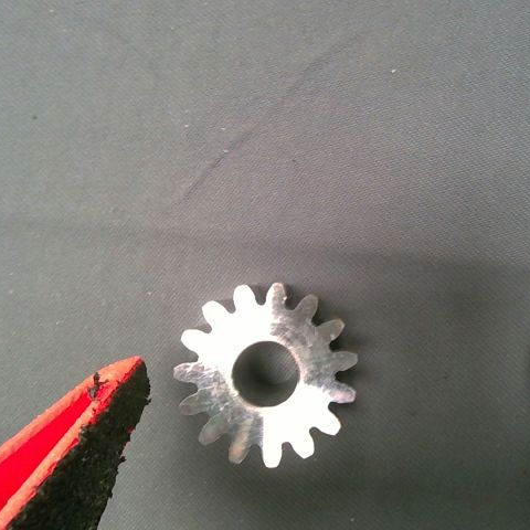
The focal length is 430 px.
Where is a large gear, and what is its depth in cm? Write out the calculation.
Position in the image: (266, 427)
Edge pixels: (265, 300), (265, 464)
Size in the image = 464 - 300 = 164 px
Physical size: about 3.8 cm
Distance from the camera = focal length * physical size / size in the image = 430 * 3.8 / 164 = 10.0 cm
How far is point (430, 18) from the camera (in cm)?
12.5
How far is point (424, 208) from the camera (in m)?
0.12
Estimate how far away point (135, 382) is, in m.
0.09
